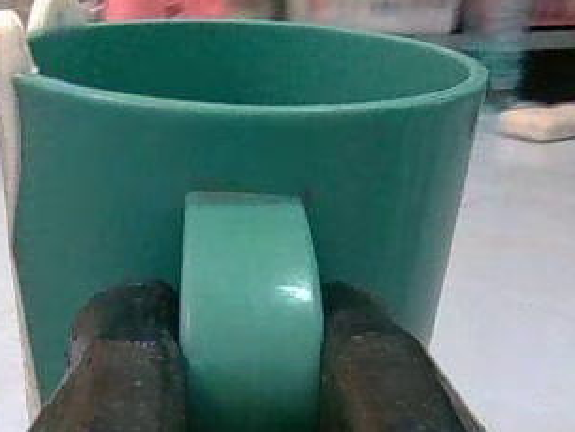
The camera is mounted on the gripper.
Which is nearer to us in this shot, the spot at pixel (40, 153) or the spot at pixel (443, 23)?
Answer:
the spot at pixel (40, 153)
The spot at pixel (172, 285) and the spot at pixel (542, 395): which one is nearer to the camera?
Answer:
the spot at pixel (172, 285)
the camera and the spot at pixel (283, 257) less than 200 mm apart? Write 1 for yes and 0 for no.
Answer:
1
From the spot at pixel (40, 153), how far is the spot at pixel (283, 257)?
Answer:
40 mm
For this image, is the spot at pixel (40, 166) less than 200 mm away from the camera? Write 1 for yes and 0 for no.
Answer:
1
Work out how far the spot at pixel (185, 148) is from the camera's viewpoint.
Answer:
92 mm
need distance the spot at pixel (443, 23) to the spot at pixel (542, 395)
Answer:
717 mm
